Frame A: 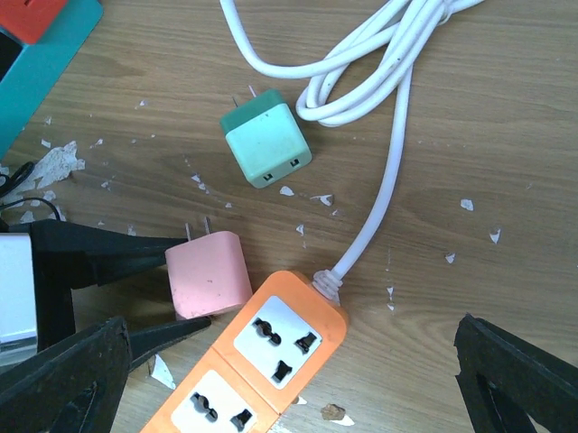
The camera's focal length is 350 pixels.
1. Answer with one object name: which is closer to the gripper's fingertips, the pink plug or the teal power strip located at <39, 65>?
pink plug
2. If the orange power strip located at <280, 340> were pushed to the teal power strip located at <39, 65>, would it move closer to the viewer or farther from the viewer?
farther
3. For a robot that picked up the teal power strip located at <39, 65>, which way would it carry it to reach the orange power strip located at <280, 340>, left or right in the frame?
right
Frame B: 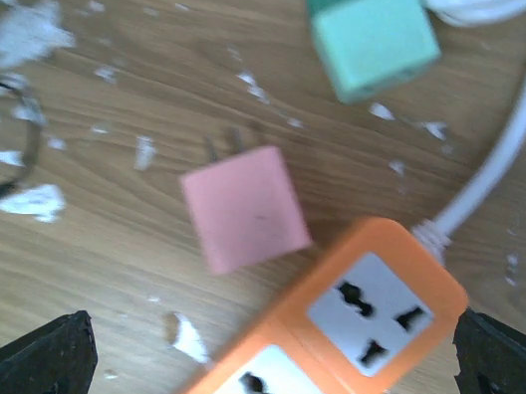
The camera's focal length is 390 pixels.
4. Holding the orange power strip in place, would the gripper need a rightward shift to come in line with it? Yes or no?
Yes
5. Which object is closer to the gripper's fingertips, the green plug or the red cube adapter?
red cube adapter
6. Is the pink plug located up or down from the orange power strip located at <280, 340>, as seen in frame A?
up
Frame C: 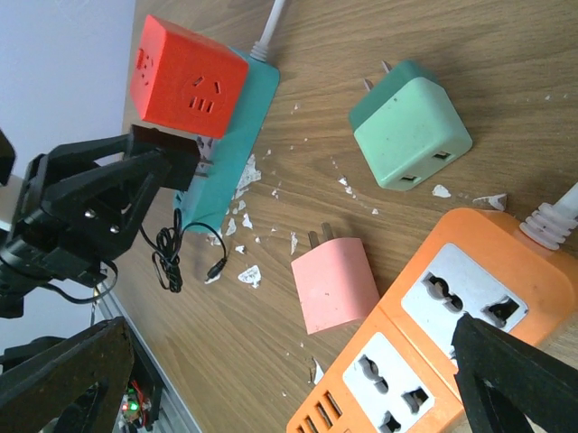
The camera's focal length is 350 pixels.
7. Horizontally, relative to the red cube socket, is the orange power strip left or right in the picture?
right
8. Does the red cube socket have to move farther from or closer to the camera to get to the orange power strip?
closer
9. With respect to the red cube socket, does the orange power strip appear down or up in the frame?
down
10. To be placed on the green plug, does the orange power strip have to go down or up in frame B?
up
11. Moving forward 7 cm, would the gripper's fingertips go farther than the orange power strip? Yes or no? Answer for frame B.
Yes
